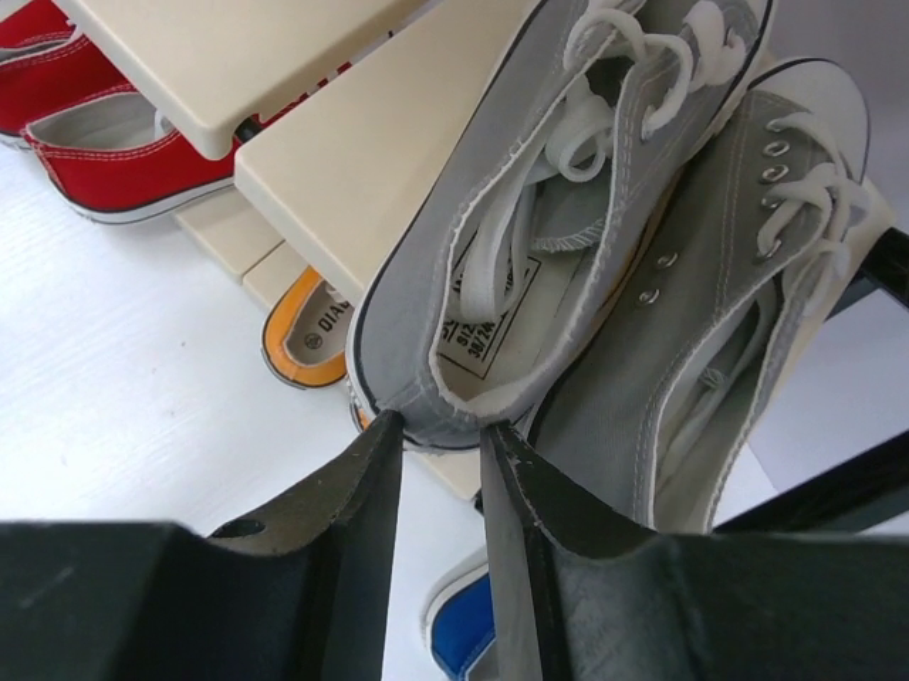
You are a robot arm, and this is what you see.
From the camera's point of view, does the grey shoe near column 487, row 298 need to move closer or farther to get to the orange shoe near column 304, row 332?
farther
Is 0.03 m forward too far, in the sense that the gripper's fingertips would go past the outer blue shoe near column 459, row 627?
yes
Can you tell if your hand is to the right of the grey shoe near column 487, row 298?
no
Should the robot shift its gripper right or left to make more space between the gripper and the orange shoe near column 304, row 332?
right
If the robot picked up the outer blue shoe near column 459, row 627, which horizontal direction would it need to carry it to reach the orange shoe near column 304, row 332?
left
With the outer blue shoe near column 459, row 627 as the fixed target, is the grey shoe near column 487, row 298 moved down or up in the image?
down
